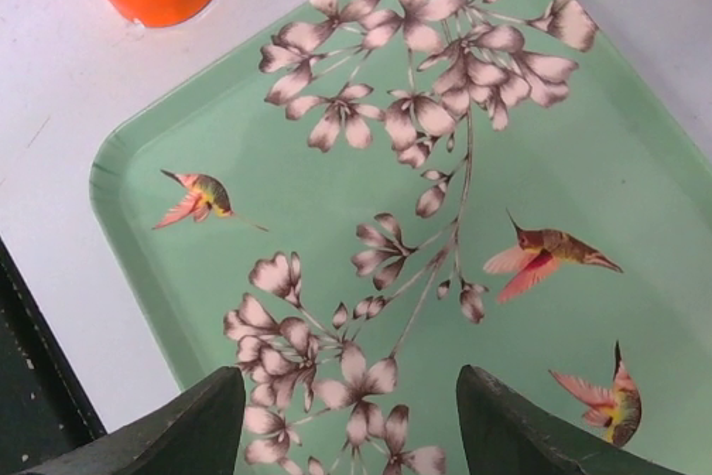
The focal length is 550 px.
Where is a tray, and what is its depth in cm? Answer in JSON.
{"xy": [349, 221], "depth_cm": 32.8}
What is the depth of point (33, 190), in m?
0.373
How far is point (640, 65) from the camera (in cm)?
31.7
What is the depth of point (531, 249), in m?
0.307
